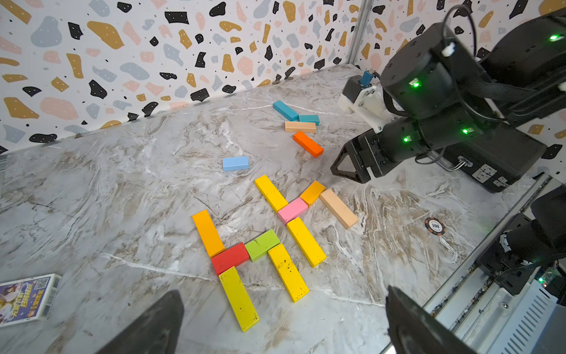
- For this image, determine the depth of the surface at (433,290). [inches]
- 14.0 in.
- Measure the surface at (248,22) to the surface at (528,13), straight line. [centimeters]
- 69.8 cm.
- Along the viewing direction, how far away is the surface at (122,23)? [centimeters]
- 46.7 cm.
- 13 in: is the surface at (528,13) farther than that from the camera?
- Yes.
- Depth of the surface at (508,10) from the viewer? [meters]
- 0.528 m.
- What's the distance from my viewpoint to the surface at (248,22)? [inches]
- 23.9 in.
